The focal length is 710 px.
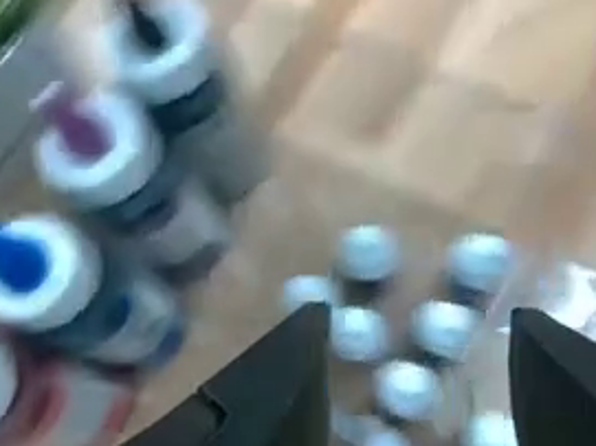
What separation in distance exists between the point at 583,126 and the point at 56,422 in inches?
8.70

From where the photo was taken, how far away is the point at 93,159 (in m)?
0.194

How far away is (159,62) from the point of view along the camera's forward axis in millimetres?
205

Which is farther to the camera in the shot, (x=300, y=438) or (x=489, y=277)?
(x=489, y=277)

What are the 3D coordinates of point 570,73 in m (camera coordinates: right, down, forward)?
(0.115, -0.063, 0.289)

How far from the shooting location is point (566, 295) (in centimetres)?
26.2

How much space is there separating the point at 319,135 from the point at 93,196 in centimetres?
12.0

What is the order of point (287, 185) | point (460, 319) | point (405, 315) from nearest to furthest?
point (460, 319), point (405, 315), point (287, 185)

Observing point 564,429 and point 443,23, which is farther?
point 443,23

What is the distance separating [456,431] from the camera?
253 millimetres

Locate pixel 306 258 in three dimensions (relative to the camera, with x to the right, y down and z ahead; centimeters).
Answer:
(0.4, 1.4, 28.0)

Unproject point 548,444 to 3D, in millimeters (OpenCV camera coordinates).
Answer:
(32, 28, 87)

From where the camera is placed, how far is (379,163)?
28.8cm

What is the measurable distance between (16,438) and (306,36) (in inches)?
7.69

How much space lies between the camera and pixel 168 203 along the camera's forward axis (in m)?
0.221

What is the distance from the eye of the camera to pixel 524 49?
29.5 centimetres

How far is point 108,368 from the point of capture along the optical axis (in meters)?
0.240

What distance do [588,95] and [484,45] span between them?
4.9cm

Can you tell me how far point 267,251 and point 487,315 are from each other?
3.48 inches

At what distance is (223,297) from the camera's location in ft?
0.917

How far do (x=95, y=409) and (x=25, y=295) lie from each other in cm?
6.2

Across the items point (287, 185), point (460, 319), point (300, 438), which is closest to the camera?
point (300, 438)

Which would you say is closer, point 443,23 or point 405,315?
point 405,315
